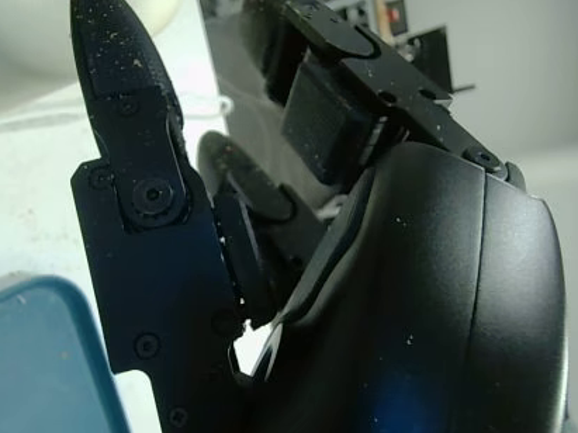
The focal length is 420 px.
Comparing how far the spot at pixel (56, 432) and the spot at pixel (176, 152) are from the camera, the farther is the spot at pixel (56, 432).
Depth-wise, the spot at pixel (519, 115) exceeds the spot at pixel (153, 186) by 337 cm.
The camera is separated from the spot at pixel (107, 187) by 7 cm.
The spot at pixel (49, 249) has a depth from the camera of 27 cm.
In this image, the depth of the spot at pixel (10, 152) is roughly 26 cm.
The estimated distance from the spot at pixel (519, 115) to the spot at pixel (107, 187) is 390 cm.
